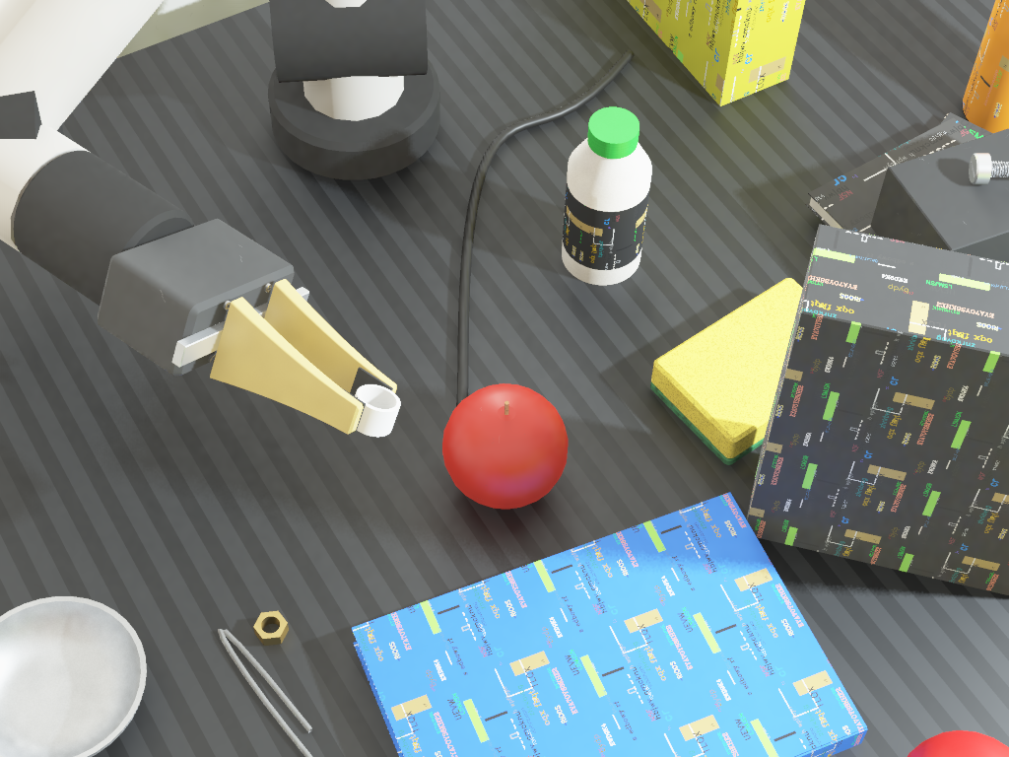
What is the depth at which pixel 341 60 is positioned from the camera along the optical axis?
104.8 cm

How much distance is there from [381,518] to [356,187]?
0.842 feet

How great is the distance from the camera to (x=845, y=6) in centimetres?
123.2

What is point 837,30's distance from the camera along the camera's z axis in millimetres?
1217

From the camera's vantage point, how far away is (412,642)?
0.902 metres

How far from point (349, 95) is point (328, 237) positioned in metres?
0.092

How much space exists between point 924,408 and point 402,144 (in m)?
0.421

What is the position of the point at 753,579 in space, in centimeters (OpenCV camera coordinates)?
(13.7, 11.0, 92.9)

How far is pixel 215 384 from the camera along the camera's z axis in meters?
1.021

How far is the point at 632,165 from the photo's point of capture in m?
1.002

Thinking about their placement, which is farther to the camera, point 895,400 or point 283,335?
point 283,335

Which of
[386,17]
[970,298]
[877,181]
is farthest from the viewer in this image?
[877,181]

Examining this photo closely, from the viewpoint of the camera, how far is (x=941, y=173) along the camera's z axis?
3.375ft

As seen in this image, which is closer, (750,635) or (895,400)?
(895,400)

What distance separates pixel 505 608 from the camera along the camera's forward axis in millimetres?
915

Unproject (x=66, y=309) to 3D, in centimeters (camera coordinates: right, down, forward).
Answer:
(-27.3, -4.3, 105.3)

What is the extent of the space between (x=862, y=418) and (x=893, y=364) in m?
0.048
